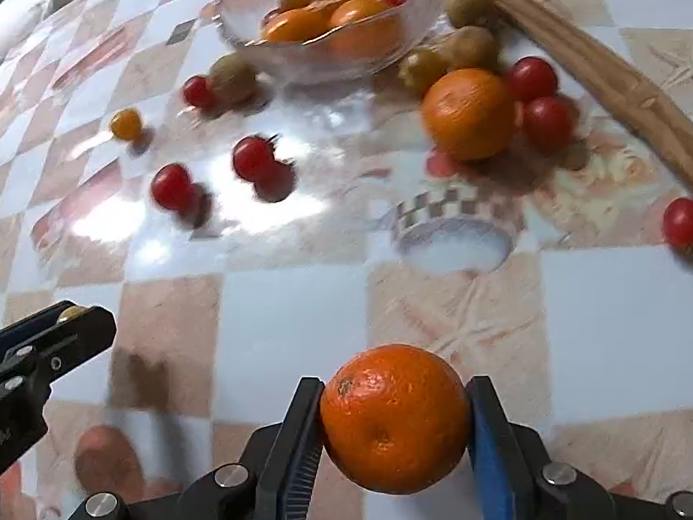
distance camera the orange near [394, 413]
9.7 centimetres.

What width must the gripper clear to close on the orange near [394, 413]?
3.6 centimetres.

